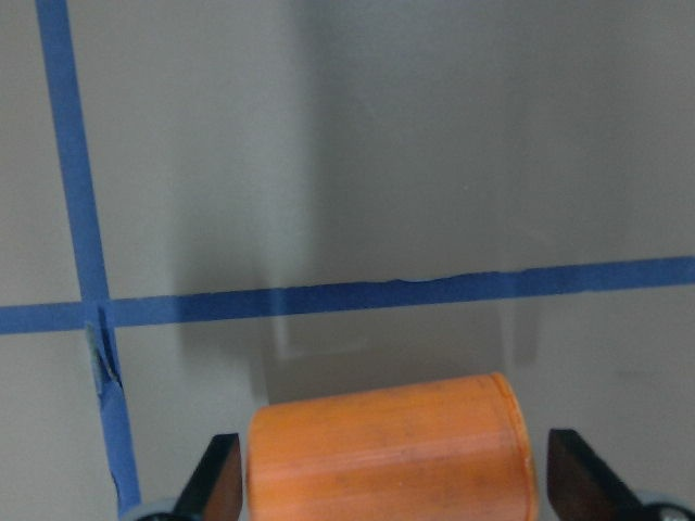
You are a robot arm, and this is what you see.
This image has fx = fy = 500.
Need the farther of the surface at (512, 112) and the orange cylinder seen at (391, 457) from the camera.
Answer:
The surface at (512, 112).
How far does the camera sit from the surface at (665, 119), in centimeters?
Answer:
16.7 cm.
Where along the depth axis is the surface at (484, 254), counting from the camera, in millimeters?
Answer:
175 mm.
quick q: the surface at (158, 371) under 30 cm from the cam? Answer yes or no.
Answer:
Yes.
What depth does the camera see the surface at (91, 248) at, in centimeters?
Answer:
17.5 cm.
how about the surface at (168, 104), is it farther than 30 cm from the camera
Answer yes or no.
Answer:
No.
